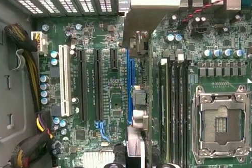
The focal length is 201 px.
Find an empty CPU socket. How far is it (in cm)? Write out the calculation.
Position in the image: (221, 121)
Edges: (220, 93), (221, 157)
Size in the image = sqrt((221 - 220)^2 + (157 - 93)^2) = 64 px
True size ≈ 8.3 cm
Distance = focal length * true size / size in the image = 201 * 8.3 / 64 = 26.1 cm
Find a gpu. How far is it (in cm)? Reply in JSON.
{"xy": [135, 159], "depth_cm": 12.5}
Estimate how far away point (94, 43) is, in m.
0.25
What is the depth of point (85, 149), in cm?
25.7
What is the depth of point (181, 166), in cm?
25.8
